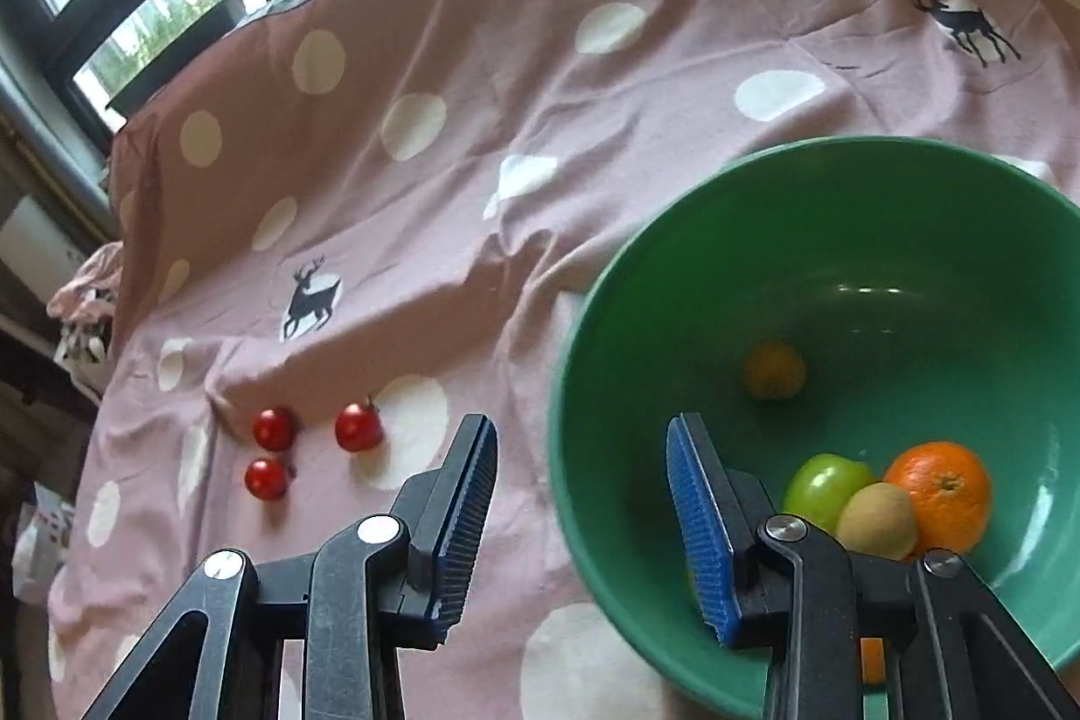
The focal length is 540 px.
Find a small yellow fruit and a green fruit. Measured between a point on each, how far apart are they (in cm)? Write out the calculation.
Small yellow fruit: at (775, 369), depth ~ 20.4 cm
Green fruit: at (827, 487), depth ~ 15.6 cm
Offset across the image ~ 3.3 cm
Depth offset = 20.4 - 15.6 = 4.8 cm
Distance = sqrt(offset across the image**2 + depth offset**2) = sqrt(3.3**2 + 4.8**2) = 5.8 cm
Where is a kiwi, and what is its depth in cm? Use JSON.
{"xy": [878, 520], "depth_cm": 12.9}
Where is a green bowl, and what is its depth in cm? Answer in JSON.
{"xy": [589, 354], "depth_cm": 17.8}
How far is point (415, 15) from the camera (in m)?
0.472
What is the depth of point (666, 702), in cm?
12.7
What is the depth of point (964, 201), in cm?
17.1
